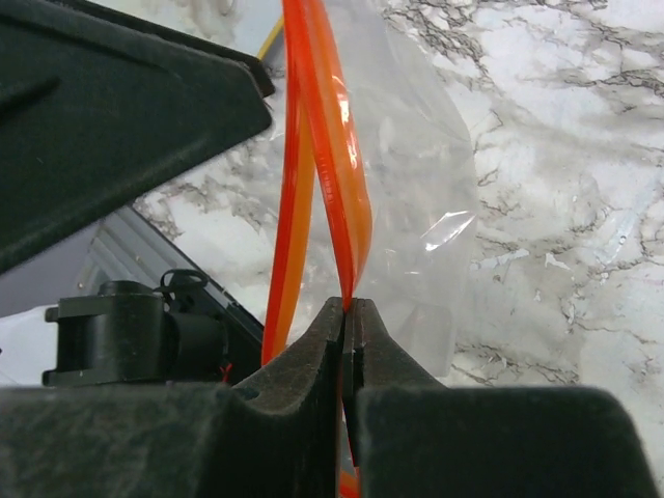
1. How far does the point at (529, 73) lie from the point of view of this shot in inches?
12.7
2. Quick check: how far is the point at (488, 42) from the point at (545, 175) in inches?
4.9
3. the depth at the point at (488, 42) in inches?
13.6
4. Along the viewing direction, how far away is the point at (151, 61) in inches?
3.2
